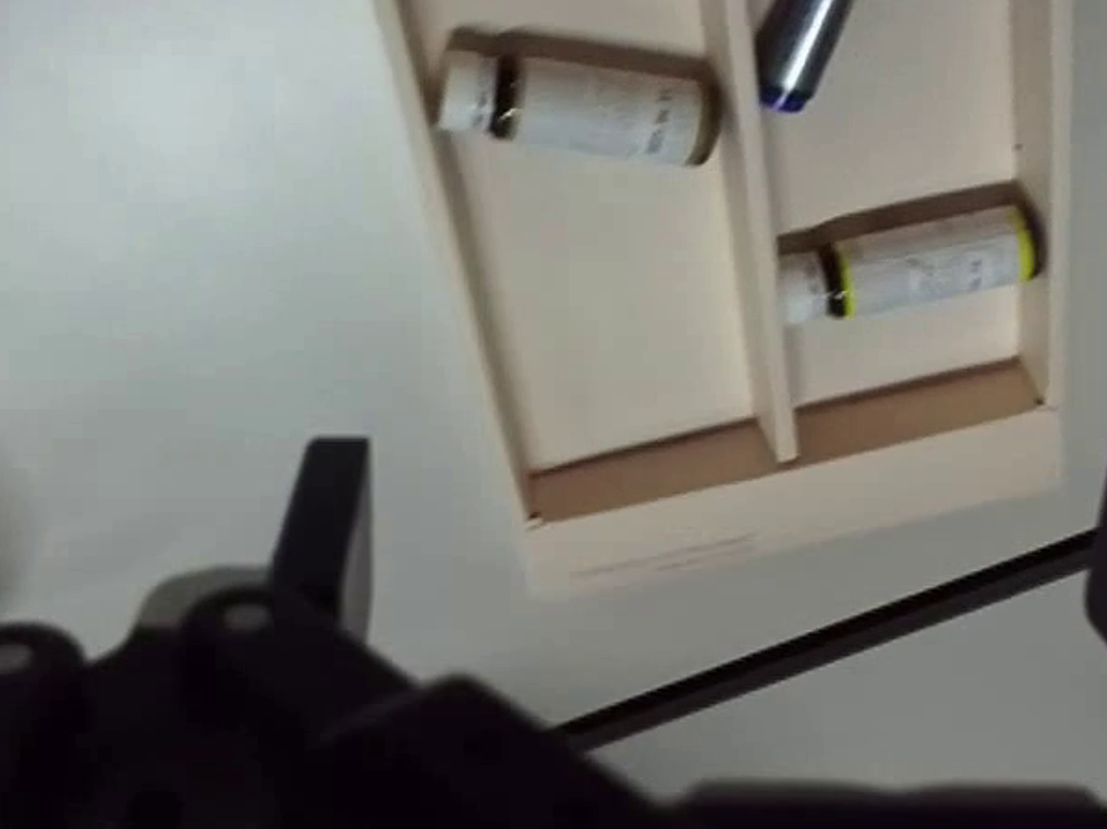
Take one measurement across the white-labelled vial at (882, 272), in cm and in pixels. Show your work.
True span: about 7.6 cm
Edge pixels: (779, 295), (1033, 240)
Apparent span = sqrt((1033 - 779)^2 + (295 - 240)^2) = 260 px
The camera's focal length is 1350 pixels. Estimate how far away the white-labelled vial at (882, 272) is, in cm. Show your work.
Distance = focal length * true span / apparent span = 1350 * 7.6 / 260 = 39.5 cm
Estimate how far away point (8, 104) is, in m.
0.390
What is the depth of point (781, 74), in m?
0.378
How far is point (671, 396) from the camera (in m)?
0.455
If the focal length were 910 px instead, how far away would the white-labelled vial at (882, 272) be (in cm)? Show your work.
Distance = focal length * true span / apparent span = 910 * 7.6 / 260 = 26.6 cm
